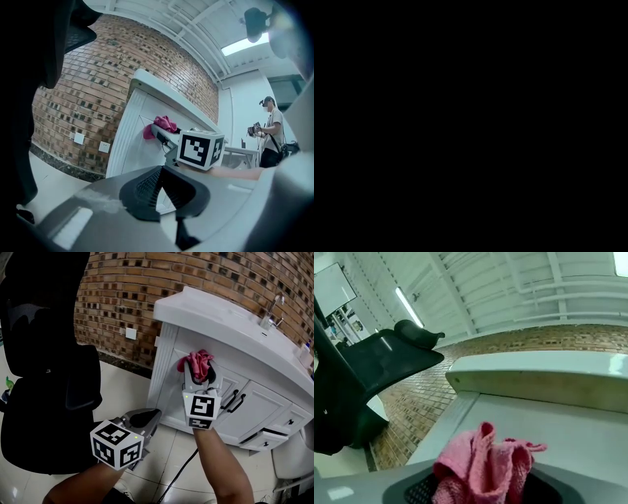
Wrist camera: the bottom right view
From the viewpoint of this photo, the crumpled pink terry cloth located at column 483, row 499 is 4.8 cm away.
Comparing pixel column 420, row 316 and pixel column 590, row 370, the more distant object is pixel column 420, row 316.
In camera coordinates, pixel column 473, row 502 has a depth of 5.1 cm.
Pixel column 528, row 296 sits 166.9 cm from the camera.
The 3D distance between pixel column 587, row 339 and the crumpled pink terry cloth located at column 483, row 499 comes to 147.1 cm.
